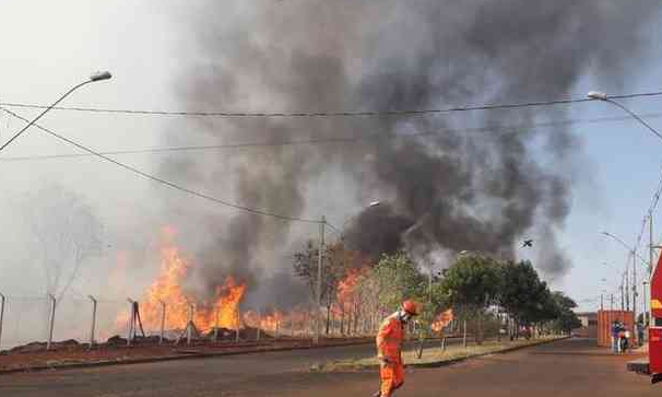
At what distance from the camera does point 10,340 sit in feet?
128

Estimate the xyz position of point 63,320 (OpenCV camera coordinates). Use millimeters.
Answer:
(-12988, 5955, 39112)

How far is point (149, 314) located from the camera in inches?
1806

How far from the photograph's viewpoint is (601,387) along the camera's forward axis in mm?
17520

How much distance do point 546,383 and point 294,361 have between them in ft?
32.0

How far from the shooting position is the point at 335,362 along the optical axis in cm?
2465

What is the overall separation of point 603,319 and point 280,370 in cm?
5081

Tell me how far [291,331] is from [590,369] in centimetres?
4291

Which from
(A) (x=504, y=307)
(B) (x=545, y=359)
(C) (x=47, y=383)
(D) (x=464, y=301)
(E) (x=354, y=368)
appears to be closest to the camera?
(C) (x=47, y=383)

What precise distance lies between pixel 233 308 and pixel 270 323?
43.0 feet

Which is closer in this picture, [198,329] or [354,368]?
[354,368]

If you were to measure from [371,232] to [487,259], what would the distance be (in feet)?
36.8

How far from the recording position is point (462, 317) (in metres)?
46.7

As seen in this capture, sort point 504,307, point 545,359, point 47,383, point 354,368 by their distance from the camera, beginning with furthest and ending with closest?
point 504,307
point 545,359
point 354,368
point 47,383

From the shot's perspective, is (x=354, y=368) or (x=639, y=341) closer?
(x=354, y=368)

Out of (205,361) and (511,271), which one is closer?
(205,361)

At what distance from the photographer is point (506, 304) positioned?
59.0 m

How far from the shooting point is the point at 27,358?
74.8 feet

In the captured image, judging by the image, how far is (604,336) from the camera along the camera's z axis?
63.5 meters

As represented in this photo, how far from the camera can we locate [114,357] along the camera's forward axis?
25.0m

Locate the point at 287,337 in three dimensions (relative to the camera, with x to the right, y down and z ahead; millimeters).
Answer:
(-2797, 8979, 52509)

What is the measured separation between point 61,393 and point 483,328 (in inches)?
1605

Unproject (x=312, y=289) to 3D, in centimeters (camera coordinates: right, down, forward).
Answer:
(-135, 677, 6061)
